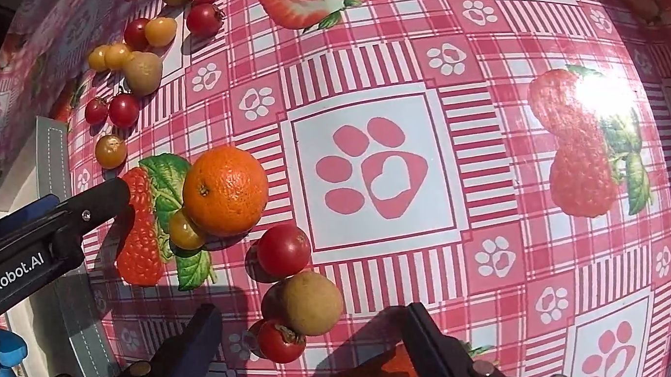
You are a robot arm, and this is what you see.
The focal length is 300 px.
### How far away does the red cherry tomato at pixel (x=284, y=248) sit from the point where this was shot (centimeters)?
Somewhere near 12.1 cm.

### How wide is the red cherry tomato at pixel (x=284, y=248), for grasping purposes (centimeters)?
Just about 2.3 cm.

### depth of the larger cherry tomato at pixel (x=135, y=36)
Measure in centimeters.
15.0 cm.

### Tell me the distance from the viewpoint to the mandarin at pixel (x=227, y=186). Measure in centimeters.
Maybe 11.4 cm.

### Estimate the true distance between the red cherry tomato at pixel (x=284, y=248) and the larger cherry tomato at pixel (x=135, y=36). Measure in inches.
Roughly 7.1 in.

